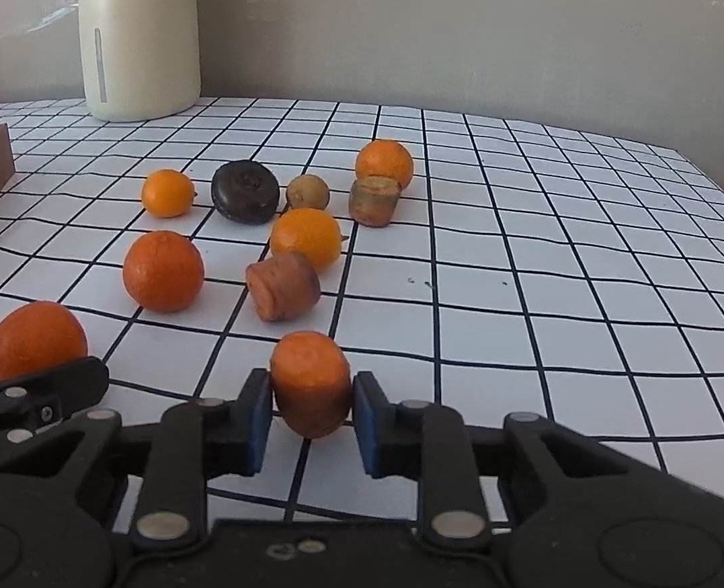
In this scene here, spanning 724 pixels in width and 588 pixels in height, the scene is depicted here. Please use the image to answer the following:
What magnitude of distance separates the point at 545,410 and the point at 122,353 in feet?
0.598

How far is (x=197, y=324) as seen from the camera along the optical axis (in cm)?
22.3

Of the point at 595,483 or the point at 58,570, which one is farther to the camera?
the point at 595,483

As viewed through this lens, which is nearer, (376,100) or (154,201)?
(154,201)

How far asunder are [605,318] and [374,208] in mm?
149

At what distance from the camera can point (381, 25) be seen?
514 mm

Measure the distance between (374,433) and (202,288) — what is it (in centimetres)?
17.0

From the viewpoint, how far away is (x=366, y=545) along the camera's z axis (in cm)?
5.6

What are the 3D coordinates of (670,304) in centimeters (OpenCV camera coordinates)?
(18.5, 0.9, 26.0)

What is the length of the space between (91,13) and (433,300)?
0.443 m

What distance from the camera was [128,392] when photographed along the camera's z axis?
18.5 cm

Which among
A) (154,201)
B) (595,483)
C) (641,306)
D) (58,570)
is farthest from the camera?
(154,201)

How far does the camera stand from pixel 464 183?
0.374 meters

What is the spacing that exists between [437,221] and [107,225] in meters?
0.215

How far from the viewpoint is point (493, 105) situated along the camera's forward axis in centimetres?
55.4

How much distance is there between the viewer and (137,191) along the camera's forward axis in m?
0.333

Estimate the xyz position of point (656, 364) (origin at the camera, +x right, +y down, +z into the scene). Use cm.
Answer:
(14.7, 3.7, 21.8)

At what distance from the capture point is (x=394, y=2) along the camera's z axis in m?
0.498

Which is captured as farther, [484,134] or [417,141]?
[484,134]

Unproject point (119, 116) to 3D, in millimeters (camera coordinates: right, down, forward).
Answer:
(-250, -184, 456)

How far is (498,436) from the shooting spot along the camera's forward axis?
0.308ft

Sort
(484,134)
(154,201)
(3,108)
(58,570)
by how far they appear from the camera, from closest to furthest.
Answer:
1. (58,570)
2. (154,201)
3. (484,134)
4. (3,108)

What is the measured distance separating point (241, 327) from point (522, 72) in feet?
1.560
